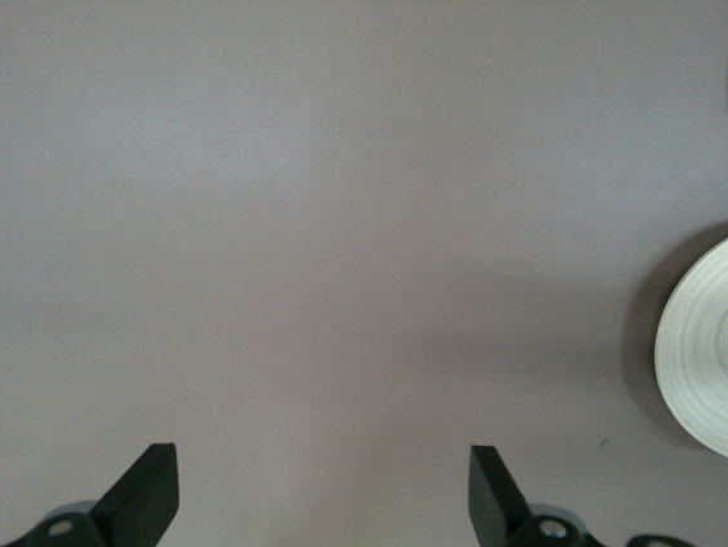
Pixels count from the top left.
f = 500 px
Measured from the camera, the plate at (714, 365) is 619 millimetres away.
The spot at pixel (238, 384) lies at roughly 639 millimetres from the camera.
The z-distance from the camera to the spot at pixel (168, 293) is 622 millimetres.
